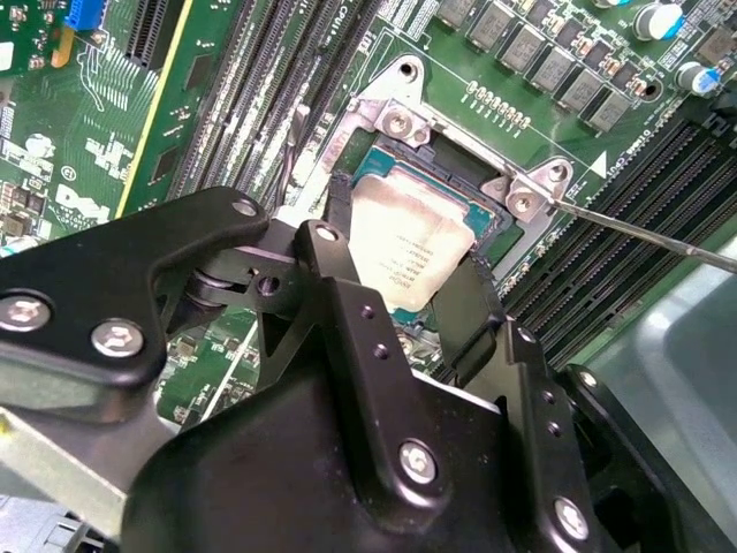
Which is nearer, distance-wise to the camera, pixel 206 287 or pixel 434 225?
pixel 206 287

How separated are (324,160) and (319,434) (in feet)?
0.326

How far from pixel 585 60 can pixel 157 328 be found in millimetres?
127

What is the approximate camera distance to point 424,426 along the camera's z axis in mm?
68

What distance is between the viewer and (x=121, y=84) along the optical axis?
14.0 centimetres

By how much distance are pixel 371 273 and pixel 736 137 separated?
109 millimetres

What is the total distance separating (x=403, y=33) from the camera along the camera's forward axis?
0.414 ft

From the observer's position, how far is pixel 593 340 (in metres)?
0.172

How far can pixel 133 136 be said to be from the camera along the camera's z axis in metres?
0.148

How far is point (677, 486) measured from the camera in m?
0.090

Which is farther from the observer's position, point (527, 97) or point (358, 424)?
point (527, 97)

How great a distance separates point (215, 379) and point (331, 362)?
0.142m

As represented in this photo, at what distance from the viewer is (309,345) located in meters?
0.090

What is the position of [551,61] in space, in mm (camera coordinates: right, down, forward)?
(50, -58, 123)

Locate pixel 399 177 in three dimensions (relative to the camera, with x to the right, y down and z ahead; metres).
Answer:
(0.010, -0.030, 0.142)

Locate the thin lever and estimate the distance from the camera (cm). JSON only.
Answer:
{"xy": [646, 236], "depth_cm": 10.9}

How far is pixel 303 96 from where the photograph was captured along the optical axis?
0.136 m

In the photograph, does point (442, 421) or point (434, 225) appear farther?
point (434, 225)
